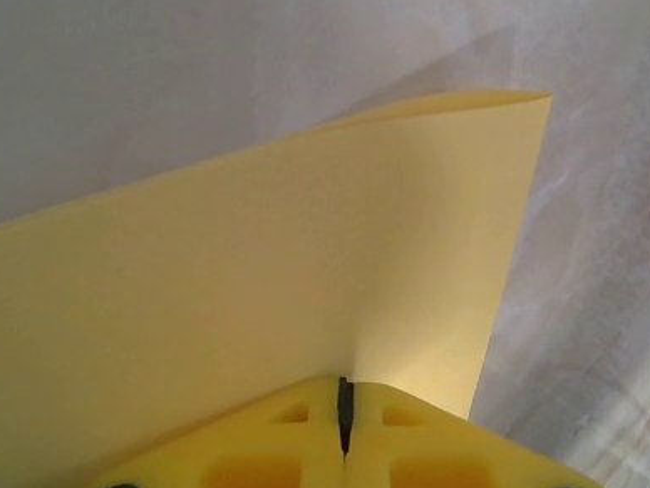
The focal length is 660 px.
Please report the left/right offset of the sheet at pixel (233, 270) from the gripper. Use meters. 0.012 meters to the left
